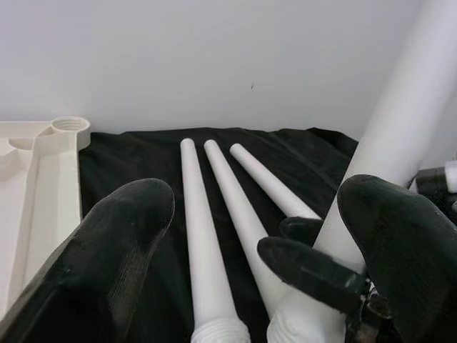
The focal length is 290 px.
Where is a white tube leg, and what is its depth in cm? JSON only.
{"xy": [288, 201], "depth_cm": 40.2}
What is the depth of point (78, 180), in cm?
36.2
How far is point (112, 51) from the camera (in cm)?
44.8
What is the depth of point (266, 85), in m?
0.631
